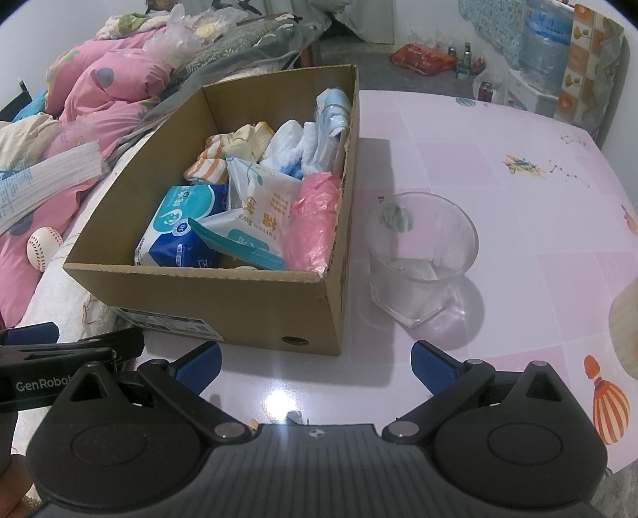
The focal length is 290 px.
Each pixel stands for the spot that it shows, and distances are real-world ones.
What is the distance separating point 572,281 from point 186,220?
1.261ft

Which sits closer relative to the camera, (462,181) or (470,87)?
(462,181)

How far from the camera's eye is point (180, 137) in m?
0.303

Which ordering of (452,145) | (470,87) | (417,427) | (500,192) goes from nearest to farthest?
1. (417,427)
2. (500,192)
3. (452,145)
4. (470,87)

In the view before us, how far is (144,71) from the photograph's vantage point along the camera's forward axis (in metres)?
0.450

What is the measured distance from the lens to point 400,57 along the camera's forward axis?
5.330 ft

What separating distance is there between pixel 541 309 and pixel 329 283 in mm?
213

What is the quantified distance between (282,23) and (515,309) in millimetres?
1151

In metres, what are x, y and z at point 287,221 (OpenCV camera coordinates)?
(-0.028, -0.048, 0.274)

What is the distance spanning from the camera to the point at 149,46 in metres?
0.503

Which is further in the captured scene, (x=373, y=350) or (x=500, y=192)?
(x=500, y=192)

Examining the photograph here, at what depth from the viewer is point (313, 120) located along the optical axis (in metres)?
0.349

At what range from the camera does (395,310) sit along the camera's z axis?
22.6 cm

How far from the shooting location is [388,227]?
8.33 inches

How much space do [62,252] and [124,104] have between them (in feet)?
1.385

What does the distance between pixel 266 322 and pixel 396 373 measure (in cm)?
10.4

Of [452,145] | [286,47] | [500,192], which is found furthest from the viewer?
[286,47]

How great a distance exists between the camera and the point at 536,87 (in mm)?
715

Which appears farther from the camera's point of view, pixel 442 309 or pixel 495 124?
pixel 495 124

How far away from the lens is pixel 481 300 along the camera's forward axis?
9.02 inches

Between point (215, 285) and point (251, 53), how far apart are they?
2.085ft

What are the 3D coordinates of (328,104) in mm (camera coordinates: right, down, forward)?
(11, -178, 279)

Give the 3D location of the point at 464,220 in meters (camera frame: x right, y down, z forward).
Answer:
(0.098, -0.035, 0.180)
